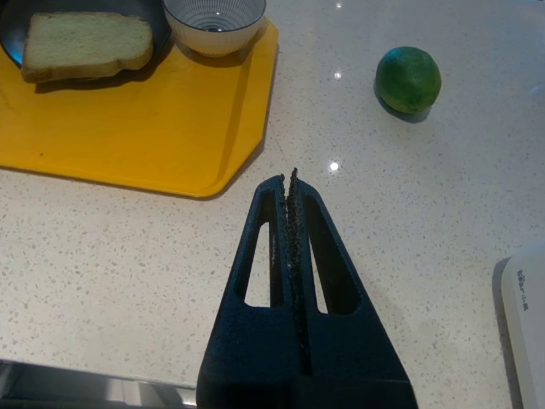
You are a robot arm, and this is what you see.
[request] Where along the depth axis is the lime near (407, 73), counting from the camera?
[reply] 42.1 cm
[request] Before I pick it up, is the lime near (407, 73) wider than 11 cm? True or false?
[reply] False
